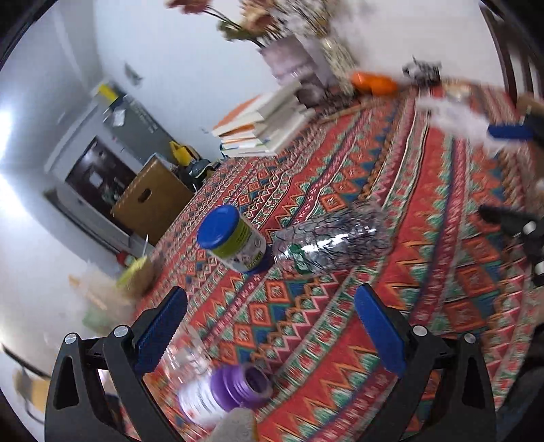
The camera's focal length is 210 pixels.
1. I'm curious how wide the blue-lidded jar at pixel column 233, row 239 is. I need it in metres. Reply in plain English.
The blue-lidded jar at pixel column 233, row 239 has a width of 0.056m.
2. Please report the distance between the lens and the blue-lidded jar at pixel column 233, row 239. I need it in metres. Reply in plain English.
Seen from the camera, the blue-lidded jar at pixel column 233, row 239 lies at a depth of 0.222m.
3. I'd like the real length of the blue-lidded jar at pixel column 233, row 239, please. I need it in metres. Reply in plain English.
Tip to tip, the blue-lidded jar at pixel column 233, row 239 measures about 0.087m.
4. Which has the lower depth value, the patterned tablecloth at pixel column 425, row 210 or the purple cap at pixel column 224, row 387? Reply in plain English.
Of the patterned tablecloth at pixel column 425, row 210 and the purple cap at pixel column 224, row 387, nearest the camera position is the purple cap.
